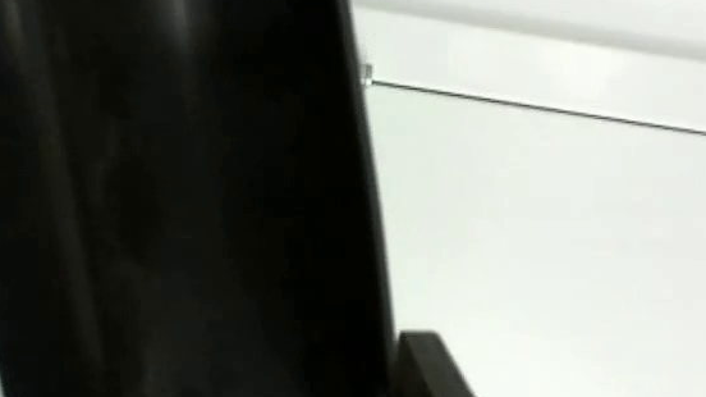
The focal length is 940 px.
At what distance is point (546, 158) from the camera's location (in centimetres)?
70.3

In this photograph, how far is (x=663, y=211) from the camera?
71.9 cm

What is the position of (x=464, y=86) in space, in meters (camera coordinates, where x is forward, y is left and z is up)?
(0.689, -0.076, 0.077)

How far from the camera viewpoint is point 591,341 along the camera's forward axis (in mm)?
722

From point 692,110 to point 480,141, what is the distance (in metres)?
0.15

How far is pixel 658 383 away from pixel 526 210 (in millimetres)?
167

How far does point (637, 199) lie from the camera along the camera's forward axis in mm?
715

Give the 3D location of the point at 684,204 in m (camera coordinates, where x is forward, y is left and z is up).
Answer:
(0.720, -0.234, -0.006)

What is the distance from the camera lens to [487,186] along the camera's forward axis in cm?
70.0

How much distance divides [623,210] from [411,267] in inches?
6.14

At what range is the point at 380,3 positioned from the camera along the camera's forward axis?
677 mm

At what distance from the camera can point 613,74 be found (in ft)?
2.30

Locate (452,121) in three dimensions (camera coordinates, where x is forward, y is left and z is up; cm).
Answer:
(69.1, -6.8, 5.4)

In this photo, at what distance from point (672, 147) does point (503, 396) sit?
0.21 meters

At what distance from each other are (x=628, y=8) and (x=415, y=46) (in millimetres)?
148

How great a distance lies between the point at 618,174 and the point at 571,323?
0.367ft

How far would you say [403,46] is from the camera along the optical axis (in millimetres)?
680

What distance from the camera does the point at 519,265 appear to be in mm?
708
